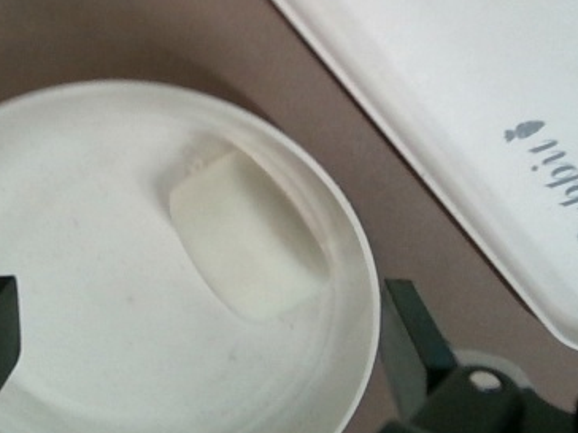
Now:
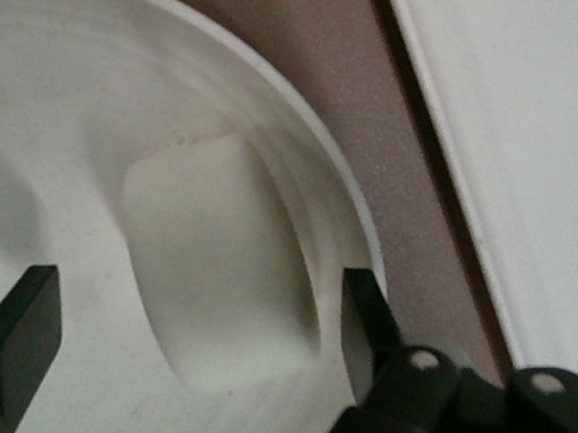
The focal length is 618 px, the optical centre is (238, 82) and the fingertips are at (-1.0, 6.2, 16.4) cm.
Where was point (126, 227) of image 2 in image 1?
[178, 232]
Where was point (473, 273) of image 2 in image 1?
[432, 196]
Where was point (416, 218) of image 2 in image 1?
[383, 169]
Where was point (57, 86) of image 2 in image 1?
[111, 155]
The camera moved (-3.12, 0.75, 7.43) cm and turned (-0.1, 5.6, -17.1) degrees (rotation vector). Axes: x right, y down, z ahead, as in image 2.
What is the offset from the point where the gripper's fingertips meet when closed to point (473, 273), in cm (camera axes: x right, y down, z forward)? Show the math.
Match in image 1: (432, 196)
Lens distortion: small
Without the rotation = (432, 196) rotated by (0.1, -5.6, 17.1) degrees = (328, 234)
Shift in x = 328 − 473 = -145 px
Pixels from centre = 328 − 238 = 90 px
Depth = (focal length × move right − pixels from centre × move ahead) / shift = (618 × (-3.12) − 90 × 7.43) / (-145) = (-1928.16 − 668.7) / (-145) = -2596.86 / (-145) = 17.9 cm
Right of the camera = (x − centre x) × depth / focal length = (473 − 238) × 17.9 / 618 = 6.8 cm
Down from the camera = (y − centre y) × depth / focal length = (273 − 82) × 17.9 / 618 = 5.5 cm
Offset = (right, down, depth) − fingertips = (6.8, 5.5, 17.9) − (-1.0, 6.2, 16.4) = (7.8, -0.7, 1.5) cm
If I closed now, would that point be between the fingertips? no
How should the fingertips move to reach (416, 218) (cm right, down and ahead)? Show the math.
Match in image 1: (383, 169)
Lens distortion: small
Without the rotation = (383, 169) rotated by (0.1, -5.6, 17.1) degrees = (290, 196)
Shift in x = 290 − 416 = -126 px
Pixels from centre = 290 − 238 = 52 px
Depth = (focal length × move right − pixels from centre × move ahead) / shift = (618 × (-3.12) − 52 × 7.43) / (-126) = (-1928.16 − 386.36) / (-126) = -2314.52 / (-126) = 18.4 cm
Right of the camera = (x − centre x) × depth / focal length = (416 − 238) × 18.4 / 618 = 5.3 cm
Down from the camera = (y − centre y) × depth / focal length = (218 − 82) × 18.4 / 618 = 4.0 cm
Offset = (right, down, depth) − fingertips = (5.3, 4.0, 18.4) − (-1.0, 6.2, 16.4) = (6.3, -2.2, 2.0) cm
If I closed now, would that point be between the fingertips? no
